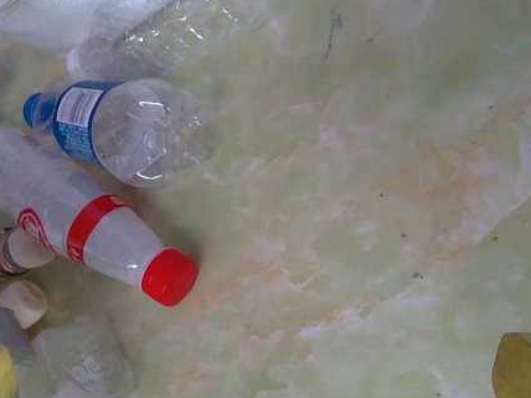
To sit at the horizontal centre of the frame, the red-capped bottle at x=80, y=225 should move right.
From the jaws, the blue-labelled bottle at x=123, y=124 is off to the left as seen in the photo.
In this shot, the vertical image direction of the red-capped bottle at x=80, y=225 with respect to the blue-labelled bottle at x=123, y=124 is down.
